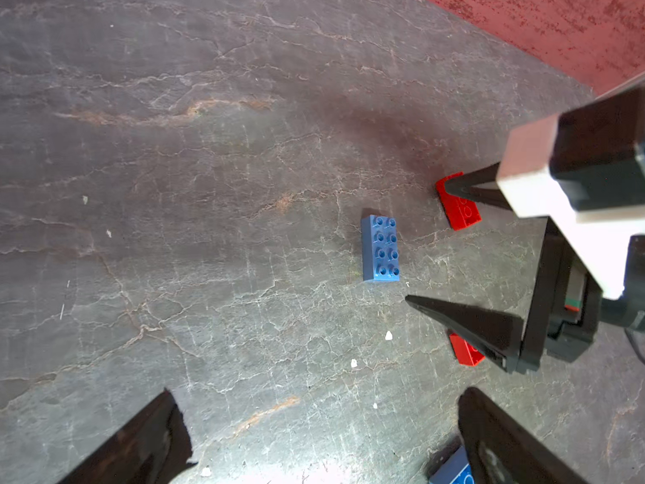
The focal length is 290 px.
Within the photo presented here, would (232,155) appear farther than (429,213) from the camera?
No

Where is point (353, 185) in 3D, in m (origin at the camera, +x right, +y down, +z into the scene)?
(0.035, -0.059, 0.320)

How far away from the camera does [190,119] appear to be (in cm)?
25.8

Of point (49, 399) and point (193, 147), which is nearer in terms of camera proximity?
point (49, 399)

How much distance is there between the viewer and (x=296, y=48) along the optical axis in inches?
12.81

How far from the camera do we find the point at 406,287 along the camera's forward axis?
322 mm

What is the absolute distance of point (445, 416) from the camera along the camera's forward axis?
1.015ft

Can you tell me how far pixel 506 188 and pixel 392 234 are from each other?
176 mm

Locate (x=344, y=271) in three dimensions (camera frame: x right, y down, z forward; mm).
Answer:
(23, 28, 293)

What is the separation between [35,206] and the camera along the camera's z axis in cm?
20.0

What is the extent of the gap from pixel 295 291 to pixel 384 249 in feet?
0.328

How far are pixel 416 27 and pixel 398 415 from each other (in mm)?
484

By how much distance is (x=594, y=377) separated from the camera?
43.5 centimetres

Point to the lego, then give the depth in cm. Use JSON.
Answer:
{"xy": [380, 248], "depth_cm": 29.2}

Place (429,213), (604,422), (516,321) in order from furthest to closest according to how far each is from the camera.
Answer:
(604,422), (429,213), (516,321)

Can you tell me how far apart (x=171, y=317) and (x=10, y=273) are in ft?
0.336

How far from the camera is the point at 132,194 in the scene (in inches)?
8.94

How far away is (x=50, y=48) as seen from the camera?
0.732 feet
